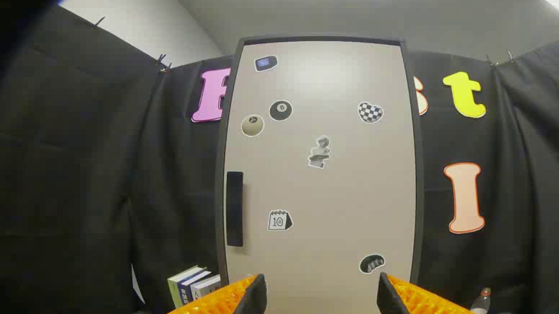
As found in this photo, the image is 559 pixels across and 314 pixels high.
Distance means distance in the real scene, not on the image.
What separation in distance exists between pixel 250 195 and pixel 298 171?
0.095 meters

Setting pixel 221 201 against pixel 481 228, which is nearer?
pixel 221 201

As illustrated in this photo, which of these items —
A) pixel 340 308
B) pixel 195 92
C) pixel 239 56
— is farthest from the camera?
pixel 195 92

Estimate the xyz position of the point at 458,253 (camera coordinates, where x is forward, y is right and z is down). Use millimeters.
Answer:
(644, 679, 415)

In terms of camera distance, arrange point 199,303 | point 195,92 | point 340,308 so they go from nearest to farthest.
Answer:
point 199,303 < point 340,308 < point 195,92

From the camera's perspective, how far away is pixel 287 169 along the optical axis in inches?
15.82

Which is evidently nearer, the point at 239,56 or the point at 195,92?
the point at 239,56

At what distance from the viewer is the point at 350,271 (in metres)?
0.348

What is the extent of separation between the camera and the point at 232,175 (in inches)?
15.65

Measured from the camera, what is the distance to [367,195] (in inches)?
14.52

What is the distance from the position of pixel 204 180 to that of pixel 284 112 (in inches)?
24.40

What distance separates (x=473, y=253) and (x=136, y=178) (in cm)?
153.5

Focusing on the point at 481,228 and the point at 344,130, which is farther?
the point at 481,228

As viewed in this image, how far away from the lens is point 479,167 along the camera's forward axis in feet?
2.329

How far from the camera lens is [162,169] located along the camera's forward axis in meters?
0.969

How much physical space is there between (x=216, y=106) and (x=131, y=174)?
548mm

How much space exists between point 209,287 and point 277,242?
34.7cm

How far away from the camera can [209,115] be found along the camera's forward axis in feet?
3.258

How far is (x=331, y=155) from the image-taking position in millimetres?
394

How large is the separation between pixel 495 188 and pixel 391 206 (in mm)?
739

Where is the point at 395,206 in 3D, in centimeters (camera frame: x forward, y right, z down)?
(35.6, 19.4, 9.3)

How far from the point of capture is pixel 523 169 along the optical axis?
0.602 metres

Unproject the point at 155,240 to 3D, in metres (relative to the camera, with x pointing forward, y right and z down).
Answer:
(0.903, -0.580, 0.392)
